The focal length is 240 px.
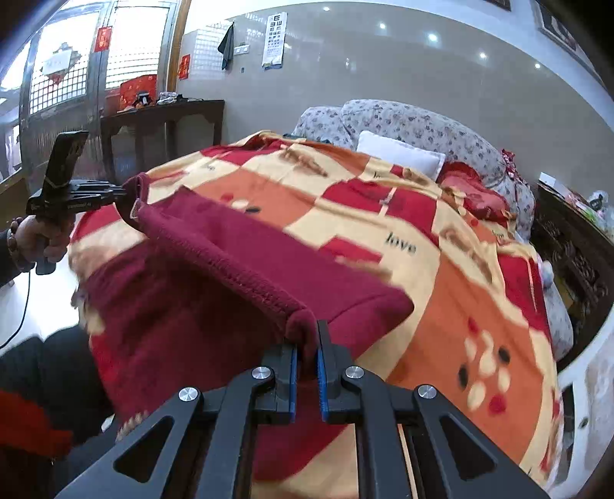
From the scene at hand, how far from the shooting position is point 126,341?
17.9cm

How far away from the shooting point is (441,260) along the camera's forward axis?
13.95 inches

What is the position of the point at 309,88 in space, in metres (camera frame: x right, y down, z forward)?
(0.042, -1.178, 1.259)

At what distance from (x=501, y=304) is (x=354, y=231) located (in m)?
0.315

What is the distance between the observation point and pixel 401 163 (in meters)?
0.872

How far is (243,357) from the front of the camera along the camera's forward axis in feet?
0.626

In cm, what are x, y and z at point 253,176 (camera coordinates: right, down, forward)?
(-12.1, -21.4, 54.4)

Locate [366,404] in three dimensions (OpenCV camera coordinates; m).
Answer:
(0.019, 0.042, 0.060)

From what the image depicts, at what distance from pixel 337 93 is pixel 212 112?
108.0 centimetres

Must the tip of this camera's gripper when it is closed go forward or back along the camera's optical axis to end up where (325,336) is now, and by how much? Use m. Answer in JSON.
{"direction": "back", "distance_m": 0.033}

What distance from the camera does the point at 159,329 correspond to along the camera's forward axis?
7.73 inches

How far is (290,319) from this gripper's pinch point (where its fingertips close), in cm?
3.4

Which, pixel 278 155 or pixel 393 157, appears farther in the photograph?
pixel 393 157

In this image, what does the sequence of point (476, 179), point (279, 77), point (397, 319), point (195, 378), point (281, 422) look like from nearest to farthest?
point (281, 422) → point (195, 378) → point (397, 319) → point (476, 179) → point (279, 77)

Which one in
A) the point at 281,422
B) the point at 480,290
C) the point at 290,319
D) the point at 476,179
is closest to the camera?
the point at 281,422

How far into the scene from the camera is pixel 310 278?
8.22 inches

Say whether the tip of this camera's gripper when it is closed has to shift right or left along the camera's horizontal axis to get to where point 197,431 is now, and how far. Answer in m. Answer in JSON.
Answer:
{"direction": "left", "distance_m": 0.033}

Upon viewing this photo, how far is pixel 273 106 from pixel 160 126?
86.2 cm

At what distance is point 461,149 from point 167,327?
1.214 metres

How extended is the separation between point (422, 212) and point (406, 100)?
1.022 meters

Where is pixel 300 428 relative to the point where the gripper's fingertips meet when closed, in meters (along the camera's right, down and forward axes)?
(-0.003, 0.089, 0.019)

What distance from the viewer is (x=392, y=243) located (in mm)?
374

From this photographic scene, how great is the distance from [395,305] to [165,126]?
9.011ft

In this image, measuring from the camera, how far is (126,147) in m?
1.434

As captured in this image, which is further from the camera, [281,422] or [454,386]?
[454,386]

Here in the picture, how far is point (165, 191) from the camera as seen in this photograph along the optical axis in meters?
0.458

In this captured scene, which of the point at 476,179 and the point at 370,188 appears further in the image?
the point at 476,179
